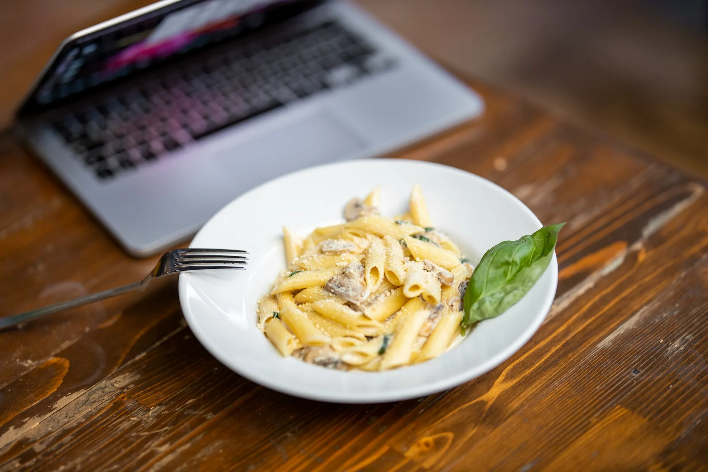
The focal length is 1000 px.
Q1. Which is the far one, the shallow white pasta bowl at pixel (320, 207) or the laptop keyboard? Tell me briefly.
A1. The farther one is the laptop keyboard.

Q2. How far off is the mushroom slice at pixel (349, 284) from whoever took this picture? (Unit: centimeters) No need to be exact. Tell me briefly.
A2. I'd estimate 64 centimetres.

Q3. Along the optical axis, what's the offset from the penne tube at pixel (383, 226) to the surface at (15, 144)? (Unit: centimeters) No need to be exact. Tell me briefly.
A3. Estimated 19 centimetres.

Q4. Which is at less depth: the surface at (519, 299) or the surface at (118, 108)? Tell me briefly.
A4. The surface at (519, 299) is closer to the camera.

Q5. Depth to the penne pasta at pixel (367, 291), please. (Unit: centimeters) No need to be exact. Tell me briefly.
A5. Maybe 64 centimetres.

Q6. How far apart, point to point, are the mushroom slice at pixel (349, 284) and the shallow white pasta bowl at pixel (320, 207)? (Unit: centimeters) No need to be exact. Tell me briefly.
A6. My estimate is 11 centimetres.

